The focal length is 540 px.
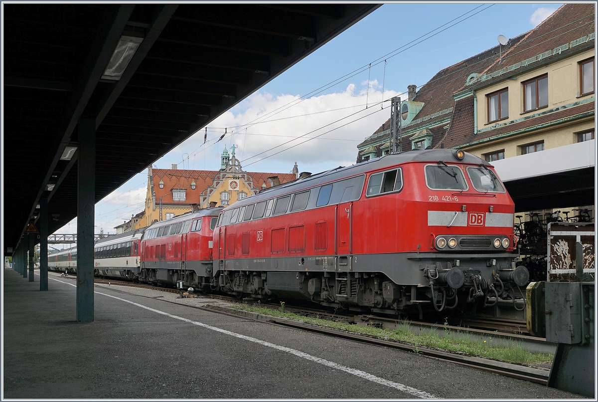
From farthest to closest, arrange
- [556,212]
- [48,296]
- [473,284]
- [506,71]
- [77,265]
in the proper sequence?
[506,71] → [48,296] → [556,212] → [77,265] → [473,284]

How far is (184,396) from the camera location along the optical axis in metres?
5.60

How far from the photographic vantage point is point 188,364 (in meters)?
7.14

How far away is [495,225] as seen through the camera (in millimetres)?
11086

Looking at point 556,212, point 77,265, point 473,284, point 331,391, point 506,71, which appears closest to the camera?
point 331,391

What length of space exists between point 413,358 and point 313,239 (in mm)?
6482

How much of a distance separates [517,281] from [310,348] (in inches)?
183

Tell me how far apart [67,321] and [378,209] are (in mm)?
7443

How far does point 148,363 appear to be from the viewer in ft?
23.8

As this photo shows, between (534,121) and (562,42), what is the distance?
3.62 m

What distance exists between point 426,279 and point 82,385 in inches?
253

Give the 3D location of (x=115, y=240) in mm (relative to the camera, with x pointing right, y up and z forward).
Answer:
(-14348, -3104, 42312)

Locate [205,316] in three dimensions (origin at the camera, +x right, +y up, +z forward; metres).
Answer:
(-2.29, -2.83, 13.23)

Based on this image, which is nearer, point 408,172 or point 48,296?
point 408,172

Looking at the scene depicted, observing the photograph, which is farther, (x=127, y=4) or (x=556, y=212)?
(x=556, y=212)

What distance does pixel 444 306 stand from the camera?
10.5 meters

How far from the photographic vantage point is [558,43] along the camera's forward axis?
24.2 metres

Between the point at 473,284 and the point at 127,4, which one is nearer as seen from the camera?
the point at 127,4

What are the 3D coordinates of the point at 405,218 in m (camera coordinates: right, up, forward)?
(2.08, -0.33, 10.52)

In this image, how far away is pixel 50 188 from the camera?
2150cm

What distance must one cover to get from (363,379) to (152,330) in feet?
18.3

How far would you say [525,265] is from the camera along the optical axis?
18.5 meters

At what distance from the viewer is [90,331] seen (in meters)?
10.4
